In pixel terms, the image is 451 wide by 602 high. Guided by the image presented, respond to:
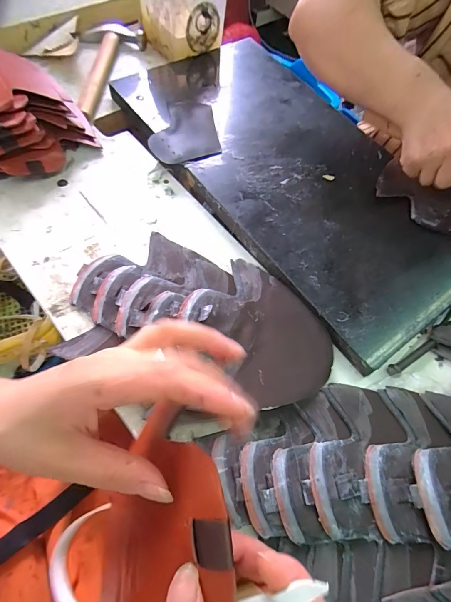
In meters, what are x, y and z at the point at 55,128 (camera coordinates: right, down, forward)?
(-0.240, -0.238, 0.484)

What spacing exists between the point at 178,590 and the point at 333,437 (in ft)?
0.782

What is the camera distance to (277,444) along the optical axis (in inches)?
12.49

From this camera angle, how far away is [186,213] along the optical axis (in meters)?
0.476

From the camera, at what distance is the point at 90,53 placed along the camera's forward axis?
632 millimetres

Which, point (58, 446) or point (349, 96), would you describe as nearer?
point (58, 446)

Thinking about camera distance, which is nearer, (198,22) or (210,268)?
(210,268)

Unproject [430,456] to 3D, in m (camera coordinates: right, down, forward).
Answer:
(0.207, 0.157, 0.307)

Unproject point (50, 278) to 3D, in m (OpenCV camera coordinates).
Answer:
(-0.218, -0.025, 0.406)

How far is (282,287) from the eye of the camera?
1.356ft

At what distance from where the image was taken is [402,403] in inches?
13.43

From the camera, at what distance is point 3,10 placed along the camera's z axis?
65.5cm

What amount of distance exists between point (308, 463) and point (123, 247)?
343mm

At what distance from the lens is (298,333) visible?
381 millimetres

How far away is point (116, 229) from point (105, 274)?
8.0 centimetres

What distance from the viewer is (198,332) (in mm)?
189

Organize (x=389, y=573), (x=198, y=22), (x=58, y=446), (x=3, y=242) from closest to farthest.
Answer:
(x=58, y=446) → (x=389, y=573) → (x=3, y=242) → (x=198, y=22)

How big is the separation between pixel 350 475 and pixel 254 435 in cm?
10.0

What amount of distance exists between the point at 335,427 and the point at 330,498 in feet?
0.238

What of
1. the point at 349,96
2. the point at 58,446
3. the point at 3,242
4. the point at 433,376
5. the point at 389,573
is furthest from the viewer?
the point at 349,96

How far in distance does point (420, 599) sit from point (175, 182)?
1.825ft

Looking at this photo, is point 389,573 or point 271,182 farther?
point 271,182

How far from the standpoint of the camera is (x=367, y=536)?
0.905 feet
